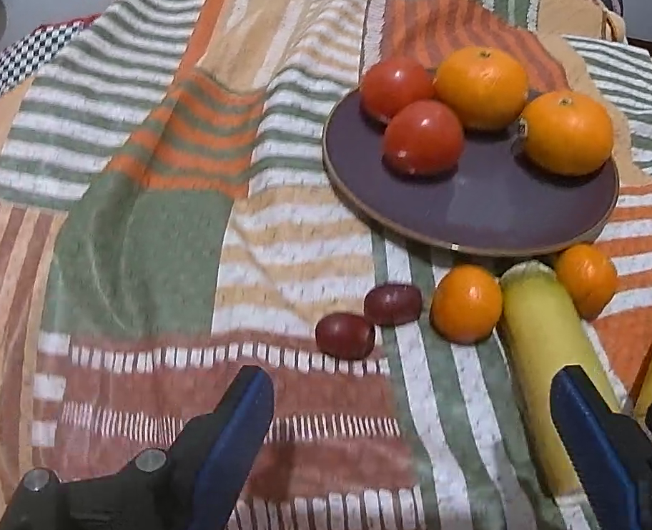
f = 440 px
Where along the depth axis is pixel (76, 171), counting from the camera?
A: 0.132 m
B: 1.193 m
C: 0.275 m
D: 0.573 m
C: 0.275 m
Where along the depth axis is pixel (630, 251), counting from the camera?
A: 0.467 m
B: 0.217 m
B: 0.217 m
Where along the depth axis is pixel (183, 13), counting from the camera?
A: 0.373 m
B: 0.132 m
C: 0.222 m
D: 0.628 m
A: 0.373 m
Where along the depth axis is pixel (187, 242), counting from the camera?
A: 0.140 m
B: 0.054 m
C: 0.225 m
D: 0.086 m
C: 0.225 m
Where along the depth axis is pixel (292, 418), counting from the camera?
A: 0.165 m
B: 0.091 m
A: 0.165 m
